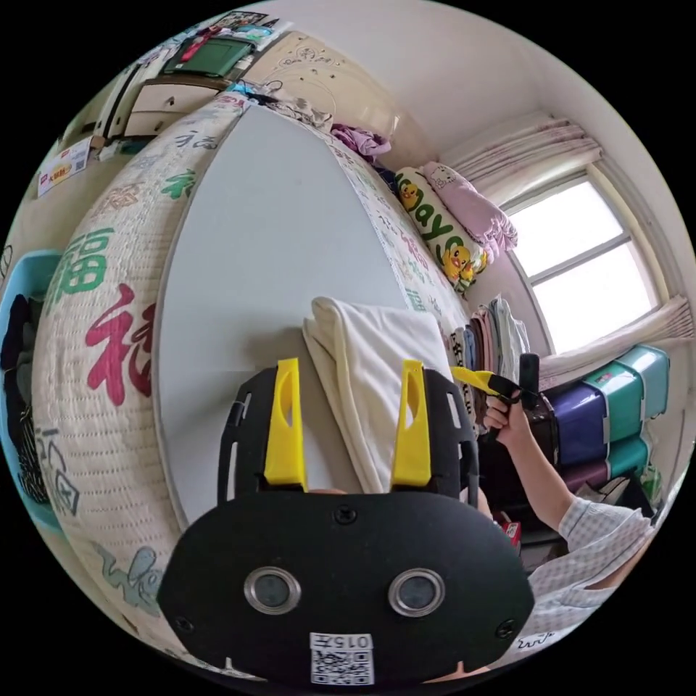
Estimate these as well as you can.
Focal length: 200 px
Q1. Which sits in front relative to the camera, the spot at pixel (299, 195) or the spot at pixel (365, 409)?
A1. spot at pixel (365, 409)

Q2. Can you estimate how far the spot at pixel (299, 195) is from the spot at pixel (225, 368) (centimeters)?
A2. 36.1

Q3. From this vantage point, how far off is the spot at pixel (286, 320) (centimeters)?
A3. 20.0

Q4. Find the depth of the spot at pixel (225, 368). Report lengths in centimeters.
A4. 14.1

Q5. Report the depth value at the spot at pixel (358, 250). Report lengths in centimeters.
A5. 37.4

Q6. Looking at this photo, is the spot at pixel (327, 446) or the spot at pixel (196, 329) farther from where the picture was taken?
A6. spot at pixel (327, 446)

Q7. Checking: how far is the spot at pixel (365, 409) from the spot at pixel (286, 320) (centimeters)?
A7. 11.8

